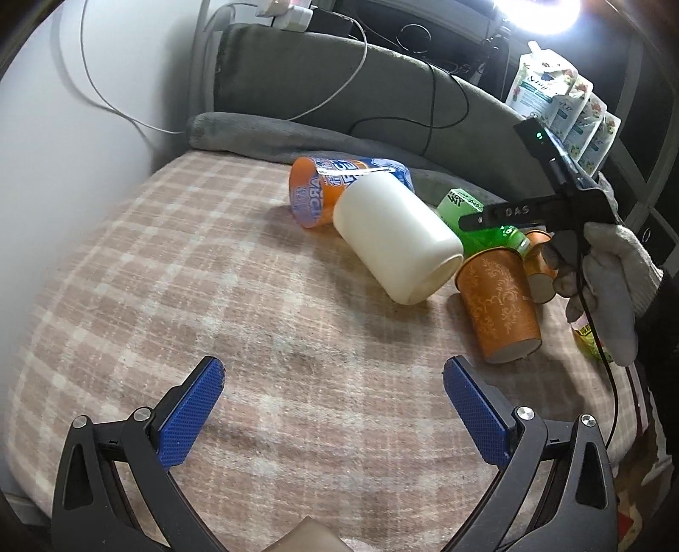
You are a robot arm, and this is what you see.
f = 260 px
From the camera, how far is the white cup at pixel x=397, y=238?
=> 17.7 cm.
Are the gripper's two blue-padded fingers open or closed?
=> The two blue-padded fingers are open, with a wide gap between them.
How far off is the checked cloth at pixel x=212, y=297 from the point at x=359, y=379?
=> 11.2 cm.
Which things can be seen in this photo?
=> In view are a checked cloth, a white cylindrical container, orange-brown patterned cups, a green item, an orange and blue item, cables, white pouches, a gloved hand holding a black device, and a gripper with blue pads.
Compute the norm of the vector from the orange patterned cup at pixel x=499, y=302 to the white cup at pixel x=397, y=238.
=> 9.6 cm.
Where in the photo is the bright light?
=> A bright, overexposed white light shines at the top of the photo, toward the right.
